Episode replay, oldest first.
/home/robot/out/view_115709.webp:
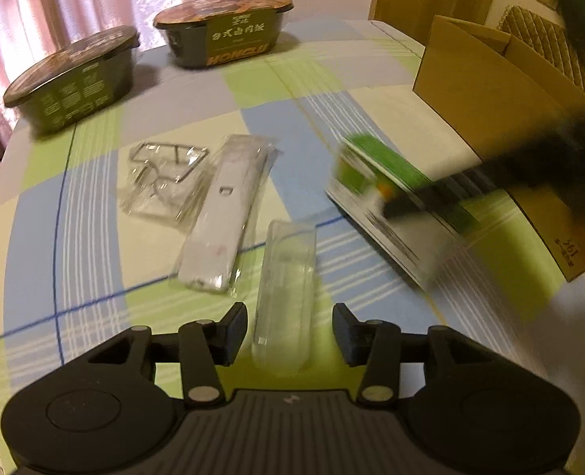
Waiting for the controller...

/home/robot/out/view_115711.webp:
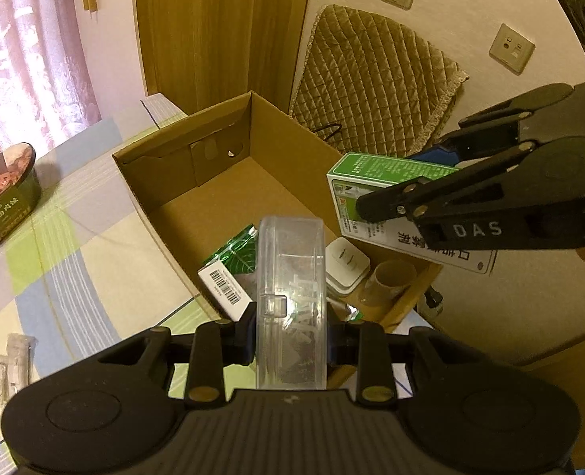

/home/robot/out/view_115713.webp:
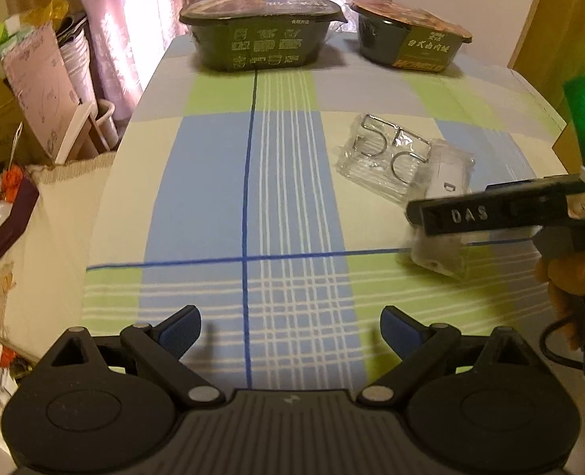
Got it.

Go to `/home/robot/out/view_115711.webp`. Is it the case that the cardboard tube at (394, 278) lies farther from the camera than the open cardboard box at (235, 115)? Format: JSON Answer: {"value": false}
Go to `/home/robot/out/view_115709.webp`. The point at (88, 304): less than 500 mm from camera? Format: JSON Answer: {"value": true}
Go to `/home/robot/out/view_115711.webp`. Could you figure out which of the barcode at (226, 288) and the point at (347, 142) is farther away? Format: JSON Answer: {"value": "point at (347, 142)"}
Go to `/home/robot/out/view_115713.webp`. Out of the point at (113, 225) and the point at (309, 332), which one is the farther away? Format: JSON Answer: {"value": "point at (113, 225)"}
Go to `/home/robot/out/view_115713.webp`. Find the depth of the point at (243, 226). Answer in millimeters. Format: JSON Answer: {"value_mm": 216}
